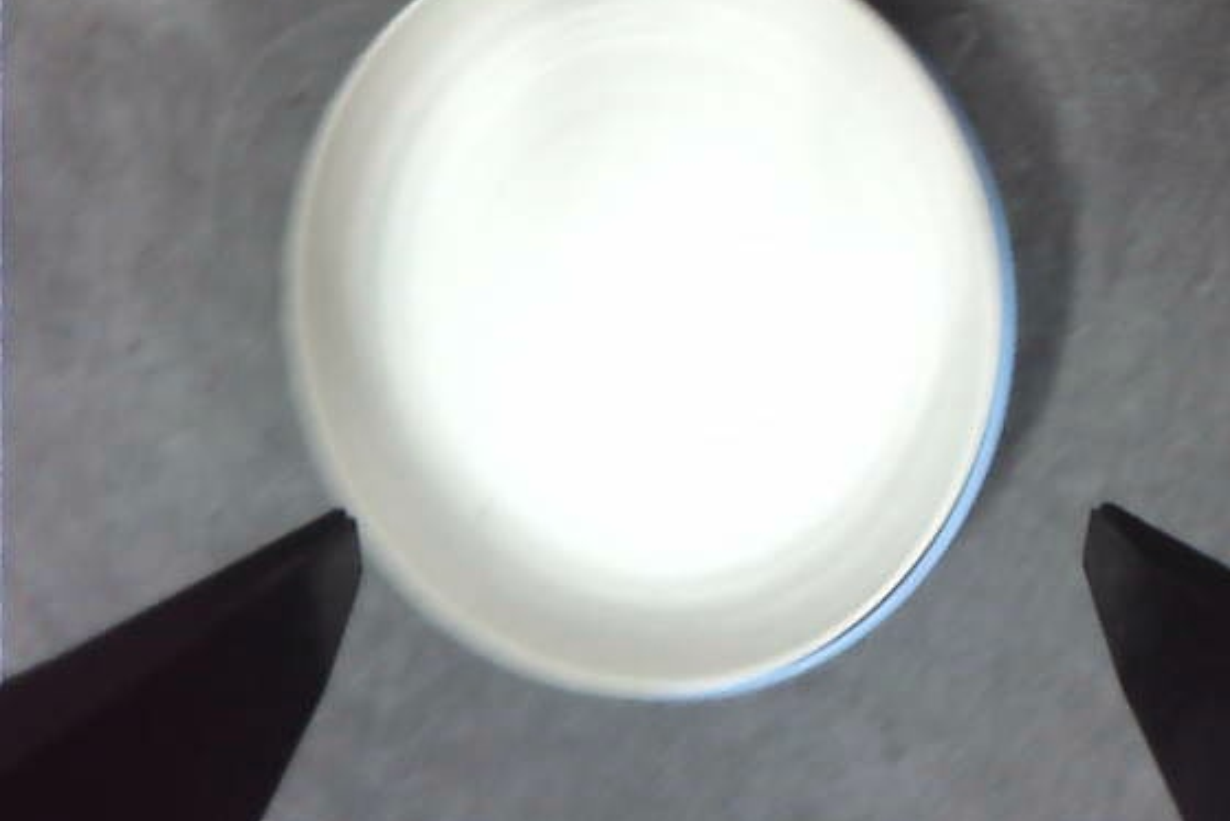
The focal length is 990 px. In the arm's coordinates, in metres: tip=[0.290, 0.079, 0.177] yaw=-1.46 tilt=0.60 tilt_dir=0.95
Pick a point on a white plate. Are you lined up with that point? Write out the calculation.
White plate: at (648, 302)
Going straight down, the gripper lands at: (963, 435)
Error right in the picture ≈ -0.094 m
Error up in the picture ≈ 0.031 m
Picture right, in the arm's axes = (cos(yaw), sin(yaw)) = (cos(-1.46), sin(-1.46)) = (0.111, -0.994)
Picture up, in the arm's axes = (-sin(yaw), cos(yaw)) = (0.994, 0.111)
Move = error right × picture right + error up × picture up = -0.094 × (0.111, -0.994) + 0.031 × (0.994, 0.111) = (0.020, 0.097) m
Goal = tip + move = (0.290, 0.079) + (0.020, 0.097) = (0.310, 0.176) m
Distance to move = √(0.020² + 0.097²) = 0.099 m
Lined up (within 0.02 m)? 0.099 ≥ 0.02, so no
